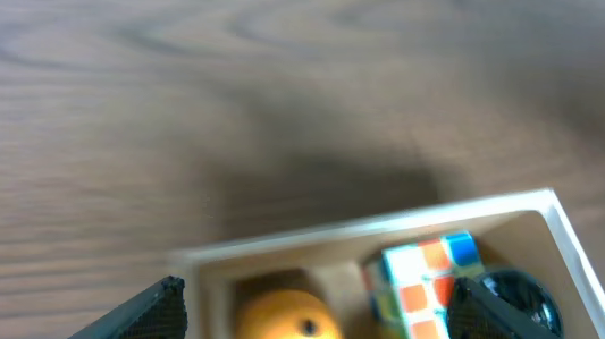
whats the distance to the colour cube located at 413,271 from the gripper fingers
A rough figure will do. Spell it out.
thirteen centimetres
